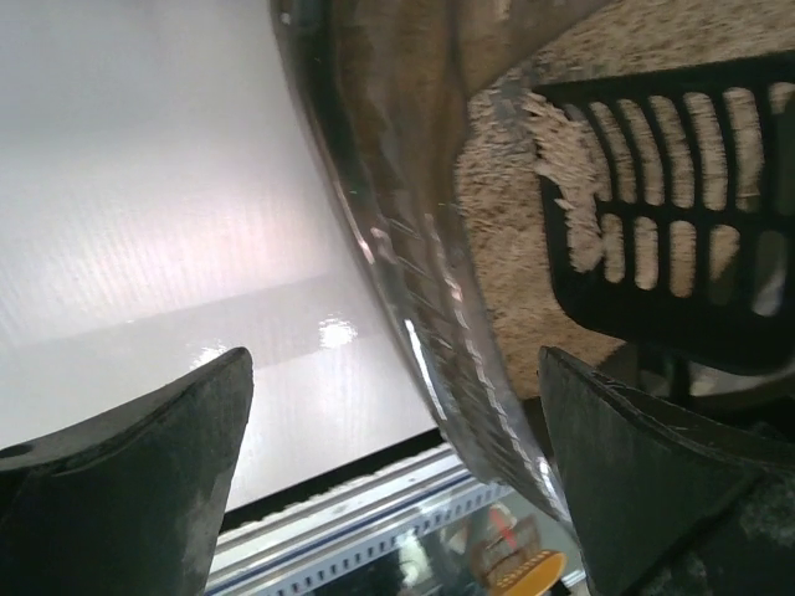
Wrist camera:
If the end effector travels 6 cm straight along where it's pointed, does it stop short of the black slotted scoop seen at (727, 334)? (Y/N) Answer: N
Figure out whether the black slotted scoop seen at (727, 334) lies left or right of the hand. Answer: right
